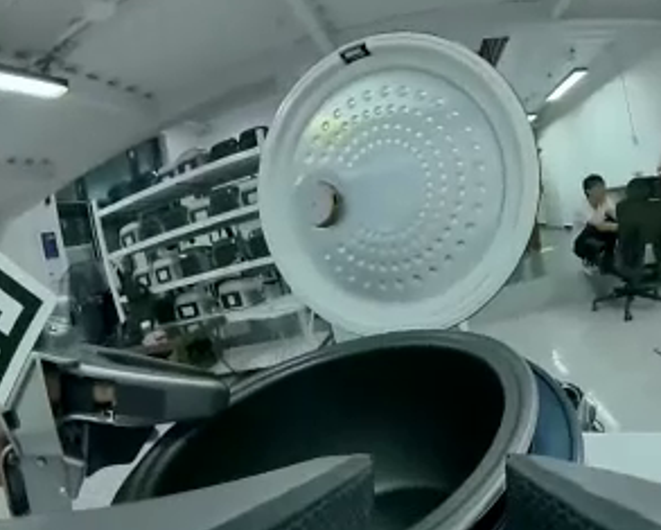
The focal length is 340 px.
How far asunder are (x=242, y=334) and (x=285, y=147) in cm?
340.3

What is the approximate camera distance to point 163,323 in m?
3.28

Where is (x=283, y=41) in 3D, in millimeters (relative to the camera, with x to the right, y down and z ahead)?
(-523, -1998, 2918)

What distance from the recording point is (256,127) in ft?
8.98

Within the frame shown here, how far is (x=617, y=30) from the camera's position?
238.7 cm

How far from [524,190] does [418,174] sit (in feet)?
0.30

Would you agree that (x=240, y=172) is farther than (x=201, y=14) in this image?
Yes

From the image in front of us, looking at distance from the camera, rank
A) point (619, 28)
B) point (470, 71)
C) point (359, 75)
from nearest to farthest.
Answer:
point (470, 71), point (359, 75), point (619, 28)

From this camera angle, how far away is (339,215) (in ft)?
1.07

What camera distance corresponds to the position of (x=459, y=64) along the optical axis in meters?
0.24

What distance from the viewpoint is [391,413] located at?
216 mm

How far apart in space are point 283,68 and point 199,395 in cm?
340.3

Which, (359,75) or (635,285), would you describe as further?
(635,285)

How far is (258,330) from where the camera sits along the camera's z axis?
3501mm

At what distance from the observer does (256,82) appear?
3138 mm

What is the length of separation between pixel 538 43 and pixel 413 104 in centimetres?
423.7

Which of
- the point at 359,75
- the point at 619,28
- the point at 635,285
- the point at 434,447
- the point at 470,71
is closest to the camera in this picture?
the point at 434,447

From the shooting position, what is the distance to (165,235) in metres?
3.29

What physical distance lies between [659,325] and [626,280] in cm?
43.8

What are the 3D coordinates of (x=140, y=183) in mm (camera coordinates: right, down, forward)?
(-1850, -773, 3296)

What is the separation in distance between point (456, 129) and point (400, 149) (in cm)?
5.2

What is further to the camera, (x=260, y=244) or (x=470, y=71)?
(x=260, y=244)

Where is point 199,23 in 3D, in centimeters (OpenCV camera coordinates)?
(-110.5, -182.3, 242.4)
